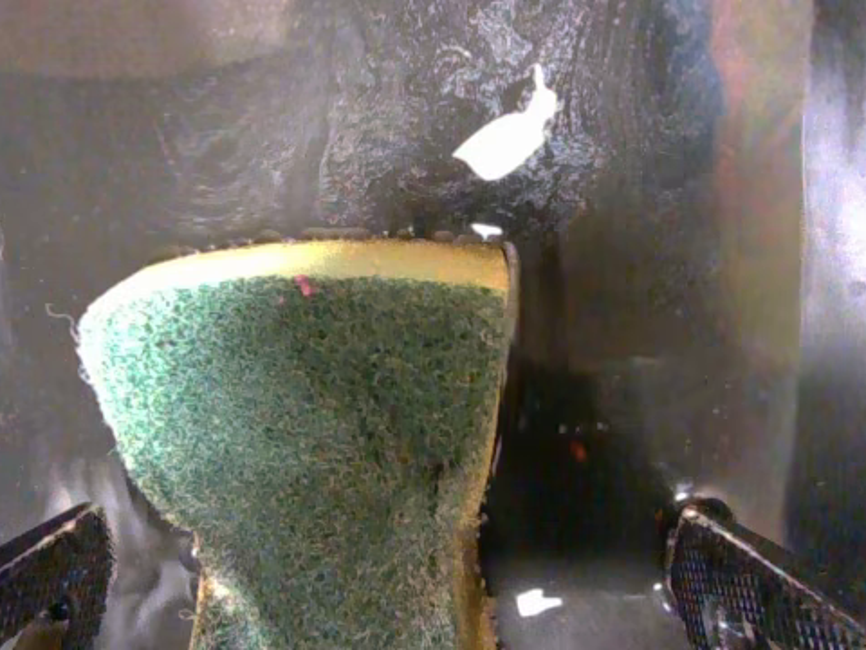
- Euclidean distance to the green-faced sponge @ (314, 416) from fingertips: 2 cm
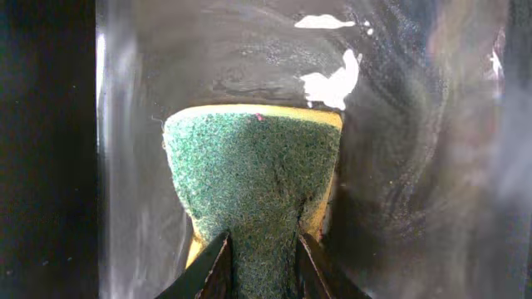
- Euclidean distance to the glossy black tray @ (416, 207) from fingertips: 6 cm
